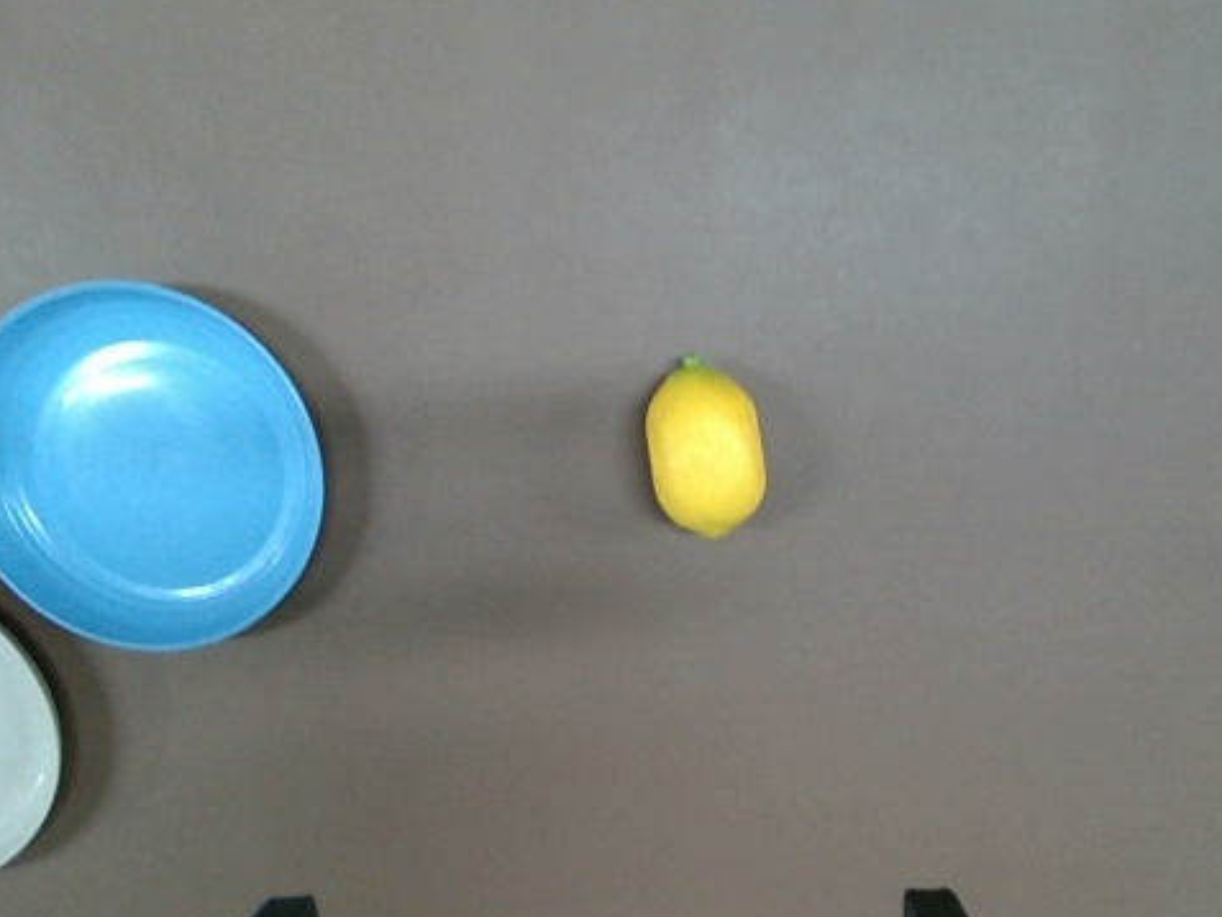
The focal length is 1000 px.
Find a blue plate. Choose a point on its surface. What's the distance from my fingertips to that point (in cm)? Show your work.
Where the fingertips would meet: pixel (614, 905), depth ~ 16.4 cm
Blue plate: pixel (129, 444), depth ~ 53.7 cm
Forward = object depth - fingertip depth = 53.7 - 16.4 = 37.3 cm
Right of the fingertips ~ -28.9 cm
Down from the fingertips ~ -11.4 cm
Total distance = sqrt(forward**2 + right**2 + down**2) = sqrt(37.3**2 + (-28.9)**2 + (-11.4)**2) = 48.5 cm
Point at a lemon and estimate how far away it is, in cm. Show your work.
Location: (705, 444)
Opposite edges: (693, 356), (717, 536)
Span in the image = sqrt((717 - 693)**2 + (536 - 356)**2) = 182 px
True span ~ 9.4 cm
Distance from the camera = focal length * true span / span in the image = 1000 * 9.4 / 182 = 51.6 cm
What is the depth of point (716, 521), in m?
0.507
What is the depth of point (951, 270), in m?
0.523
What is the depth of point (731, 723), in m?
0.585
